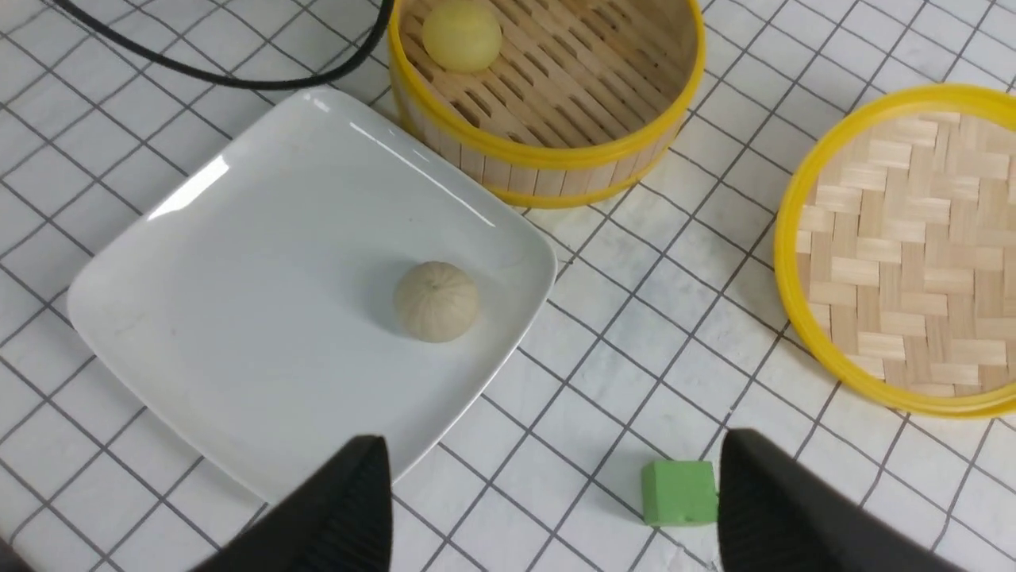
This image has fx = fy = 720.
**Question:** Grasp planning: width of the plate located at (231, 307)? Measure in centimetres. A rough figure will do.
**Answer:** about 24 centimetres

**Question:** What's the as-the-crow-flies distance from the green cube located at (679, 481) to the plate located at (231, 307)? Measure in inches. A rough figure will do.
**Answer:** about 12 inches

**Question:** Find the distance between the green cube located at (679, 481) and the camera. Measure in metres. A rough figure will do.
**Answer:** about 0.41 metres

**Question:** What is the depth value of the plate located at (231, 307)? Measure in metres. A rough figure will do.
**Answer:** about 0.46 metres

